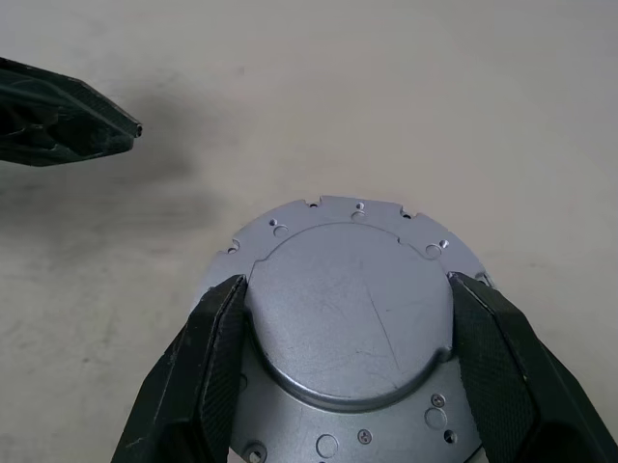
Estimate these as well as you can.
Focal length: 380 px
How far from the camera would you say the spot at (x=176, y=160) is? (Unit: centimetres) 18.8 centimetres
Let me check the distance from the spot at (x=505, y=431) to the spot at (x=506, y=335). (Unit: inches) 0.7 inches
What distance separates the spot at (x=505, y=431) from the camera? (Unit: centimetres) 6.9 centimetres
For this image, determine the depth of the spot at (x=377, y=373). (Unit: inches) 3.4 inches
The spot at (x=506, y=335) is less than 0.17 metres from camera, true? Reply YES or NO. YES
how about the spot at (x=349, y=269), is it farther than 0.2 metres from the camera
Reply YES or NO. NO
